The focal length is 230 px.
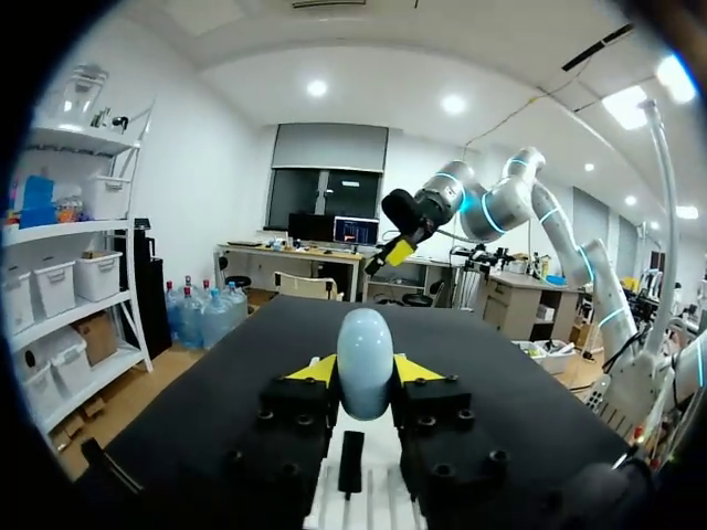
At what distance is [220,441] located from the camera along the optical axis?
0.166m

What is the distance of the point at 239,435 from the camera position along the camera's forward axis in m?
0.184

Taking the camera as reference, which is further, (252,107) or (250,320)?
(252,107)

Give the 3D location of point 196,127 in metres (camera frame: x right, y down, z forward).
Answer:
(-1.623, -1.372, 1.482)

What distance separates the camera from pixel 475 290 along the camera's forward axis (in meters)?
2.212

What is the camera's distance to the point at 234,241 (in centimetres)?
263.6

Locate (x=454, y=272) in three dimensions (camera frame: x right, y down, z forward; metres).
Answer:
(1.008, 0.029, 2.465)

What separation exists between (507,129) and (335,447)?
3.046m

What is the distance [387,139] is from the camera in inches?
107.49

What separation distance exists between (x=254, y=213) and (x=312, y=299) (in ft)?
8.679

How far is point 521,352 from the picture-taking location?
436mm

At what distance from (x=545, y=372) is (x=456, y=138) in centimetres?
311.9

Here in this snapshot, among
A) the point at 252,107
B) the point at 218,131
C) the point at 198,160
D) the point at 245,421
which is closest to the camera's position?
the point at 245,421

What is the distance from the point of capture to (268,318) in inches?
21.18

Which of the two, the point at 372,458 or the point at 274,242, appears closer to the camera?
the point at 372,458

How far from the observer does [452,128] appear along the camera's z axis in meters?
2.358

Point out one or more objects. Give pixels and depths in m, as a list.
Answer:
- case (365, 349): 0.087 m

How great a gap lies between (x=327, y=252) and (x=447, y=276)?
1398 millimetres
